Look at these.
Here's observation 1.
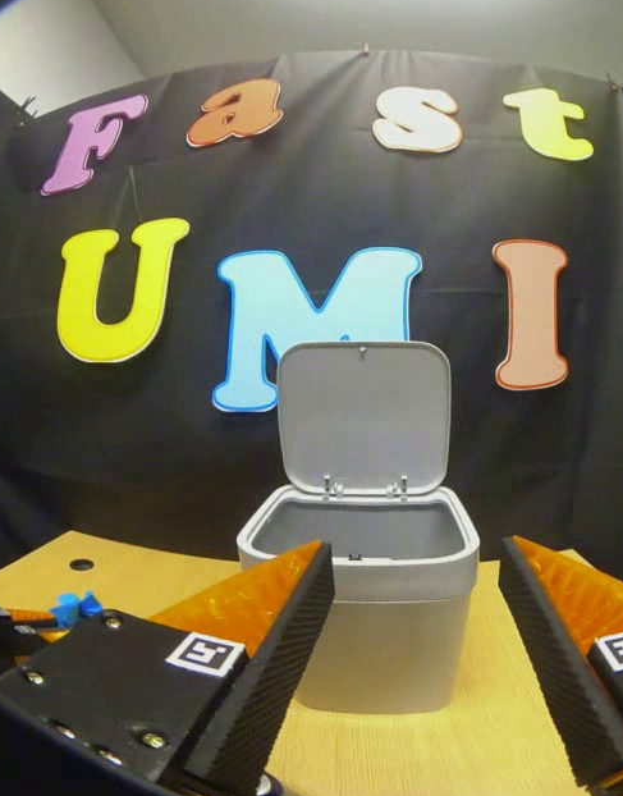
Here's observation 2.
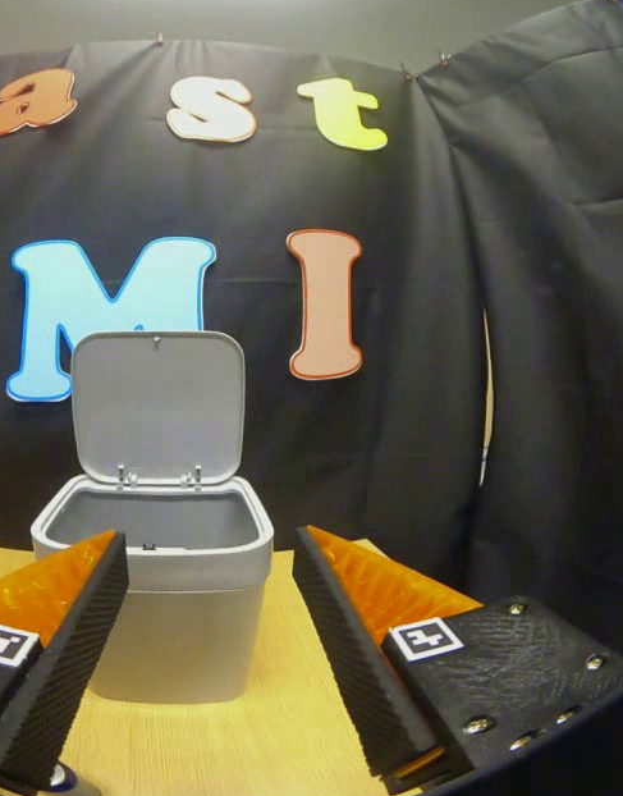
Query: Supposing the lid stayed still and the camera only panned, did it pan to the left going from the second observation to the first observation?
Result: yes
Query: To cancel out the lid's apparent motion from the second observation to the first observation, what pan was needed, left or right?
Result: right
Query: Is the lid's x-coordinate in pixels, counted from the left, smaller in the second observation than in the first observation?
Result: yes
